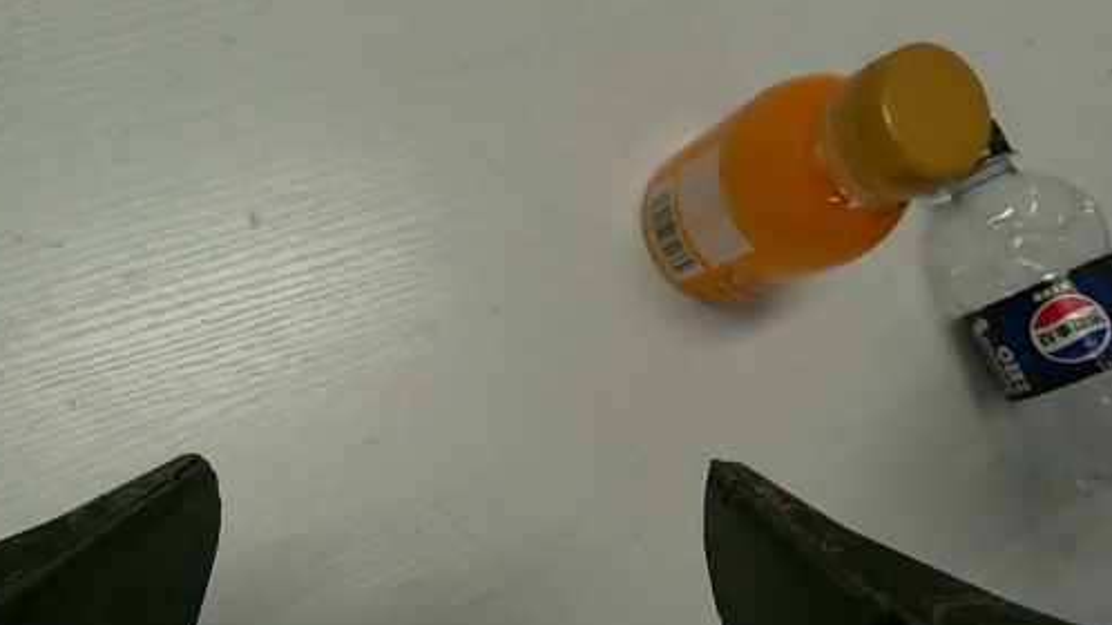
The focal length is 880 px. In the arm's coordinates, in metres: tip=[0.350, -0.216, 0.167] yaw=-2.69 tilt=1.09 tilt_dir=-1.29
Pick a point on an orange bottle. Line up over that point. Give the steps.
Orange bottle: at (809, 172)
Where the gripper would land: (331, 505)
Offset right in the picture: about 0.124 m
Offset up in the picture: about 0.097 m
Picture right, in the arm's axes = (cos(yaw), sin(yaw)) = (cos(-2.69), sin(-2.69)) = (-0.900, -0.436)
Picture up, in the arm's axes = (-sin(yaw), cos(yaw)) = (0.436, -0.900)
Move = offset right * picture right + offset up * picture up = 0.124 * (-0.900, -0.436) + 0.097 * (0.436, -0.900) = (-0.069, -0.141) m
New position = tip + move = (0.350, -0.216) + (-0.069, -0.141) = (0.281, -0.357) m
Distance to move = sqrt((-0.069)^2 + (-0.141)^2) = 0.157 m
Lined up before moving (within 0.02 m)? 0.157 >= 0.02, so no
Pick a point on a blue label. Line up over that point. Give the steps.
Blue label: at (1077, 327)
Where the gripper would land: (331, 505)
Offset right in the picture: about 0.272 m
Offset up in the picture: about 0.070 m
Picture right, in the arm's axes = (cos(yaw), sin(yaw)) = (cos(-2.69), sin(-2.69)) = (-0.900, -0.436)
Picture up, in the arm's axes = (-sin(yaw), cos(yaw)) = (0.436, -0.900)
Move = offset right * picture right + offset up * picture up = 0.272 * (-0.900, -0.436) + 0.070 * (0.436, -0.900) = (-0.214, -0.182) m
New position = tip + move = (0.350, -0.216) + (-0.214, -0.182) = (0.136, -0.398) m
Distance to move = sqrt((-0.214)^2 + (-0.182)^2) = 0.281 m
Lined up before moving (within 0.02 m)? 0.281 >= 0.02, so no
